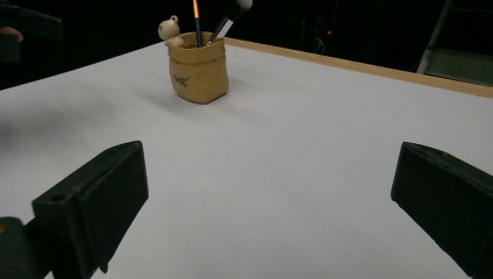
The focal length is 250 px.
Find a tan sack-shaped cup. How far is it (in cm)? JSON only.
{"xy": [198, 63], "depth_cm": 31.5}
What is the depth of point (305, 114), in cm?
31.1
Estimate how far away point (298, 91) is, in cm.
36.4
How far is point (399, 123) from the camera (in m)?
0.28
